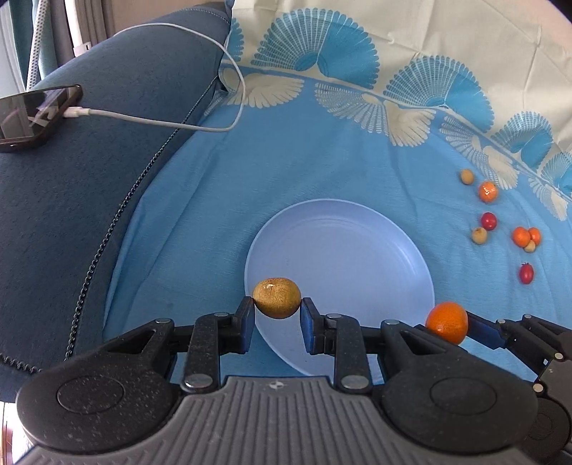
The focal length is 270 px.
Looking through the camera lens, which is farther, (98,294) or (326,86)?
(326,86)

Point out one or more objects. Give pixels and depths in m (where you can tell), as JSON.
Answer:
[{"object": "blue cloth", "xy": [286, 171], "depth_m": 0.339}, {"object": "small brownish-yellow fruit", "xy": [276, 297], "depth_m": 0.140}, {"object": "white cable", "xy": [206, 128]}, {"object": "phone", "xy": [32, 114]}, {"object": "light blue plate", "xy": [411, 250], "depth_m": 0.273}]

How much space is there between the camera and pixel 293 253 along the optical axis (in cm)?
26.8

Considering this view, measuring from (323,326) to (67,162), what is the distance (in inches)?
8.38

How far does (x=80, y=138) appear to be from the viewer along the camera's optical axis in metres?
0.162

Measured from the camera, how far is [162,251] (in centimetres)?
25.7

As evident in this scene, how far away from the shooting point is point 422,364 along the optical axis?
0.061 m

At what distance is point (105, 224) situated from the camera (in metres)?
0.213

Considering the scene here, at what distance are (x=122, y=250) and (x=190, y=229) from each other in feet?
0.254

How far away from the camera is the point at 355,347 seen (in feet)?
0.255

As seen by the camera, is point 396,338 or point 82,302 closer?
point 396,338

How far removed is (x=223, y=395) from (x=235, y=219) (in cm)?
24.5

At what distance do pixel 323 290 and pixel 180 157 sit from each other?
0.241m

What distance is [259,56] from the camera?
43.2 centimetres

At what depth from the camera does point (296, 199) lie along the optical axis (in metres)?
0.315

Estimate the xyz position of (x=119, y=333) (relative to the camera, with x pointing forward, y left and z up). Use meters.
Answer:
(0.206, 0.150, -0.087)

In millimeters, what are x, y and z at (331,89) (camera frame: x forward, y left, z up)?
(477, -107, 309)

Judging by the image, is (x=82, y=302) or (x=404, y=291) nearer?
(x=82, y=302)
